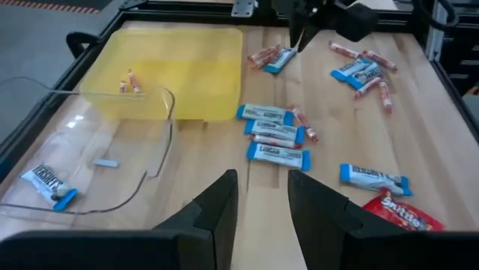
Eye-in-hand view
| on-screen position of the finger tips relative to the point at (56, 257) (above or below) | above |
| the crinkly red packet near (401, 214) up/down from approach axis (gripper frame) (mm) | down: 140 |
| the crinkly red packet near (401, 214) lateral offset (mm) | right: 192 |
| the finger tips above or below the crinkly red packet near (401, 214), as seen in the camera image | above |
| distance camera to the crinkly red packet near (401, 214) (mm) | 304 |
